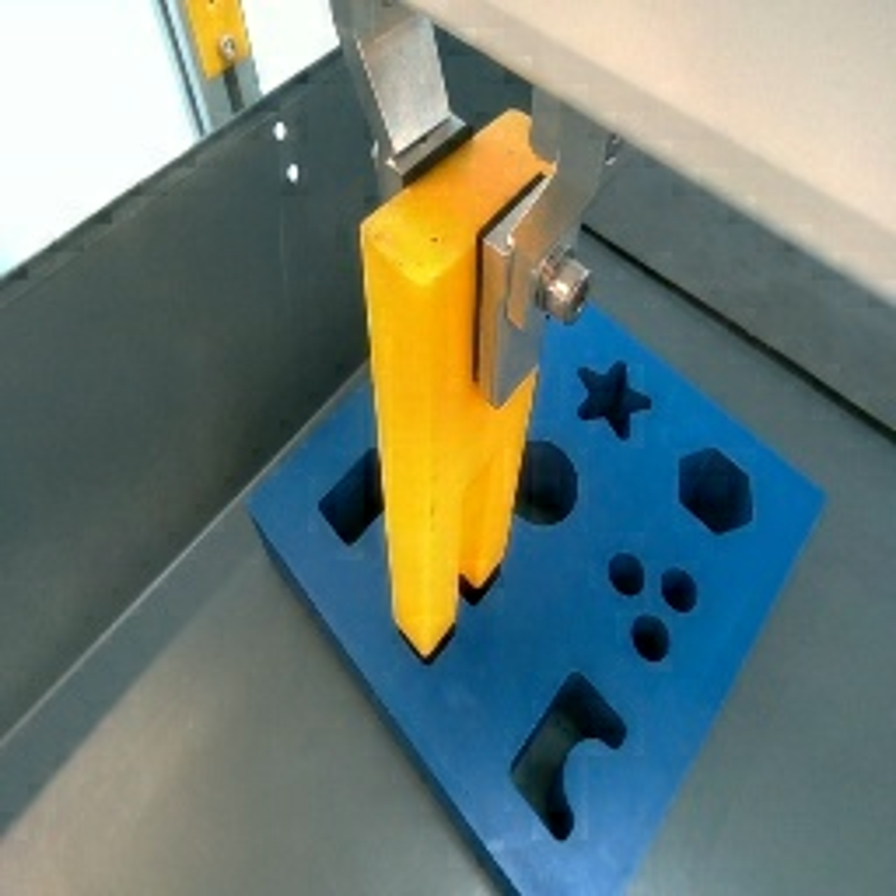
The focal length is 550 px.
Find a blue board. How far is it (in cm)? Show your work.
Pixel: (656, 540)
Edge pixels: (403, 734), (686, 382)
Size in pixels = sqrt((686 - 403)^2 + (734 - 382)^2) = 452 px
Physical size ≈ 22.7 cm
Distance = focal length * physical size / size in pixels = 550 * 22.7 / 452 = 27.6 cm
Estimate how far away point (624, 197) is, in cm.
44.4
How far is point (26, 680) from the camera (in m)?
0.295
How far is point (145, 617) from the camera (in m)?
0.324
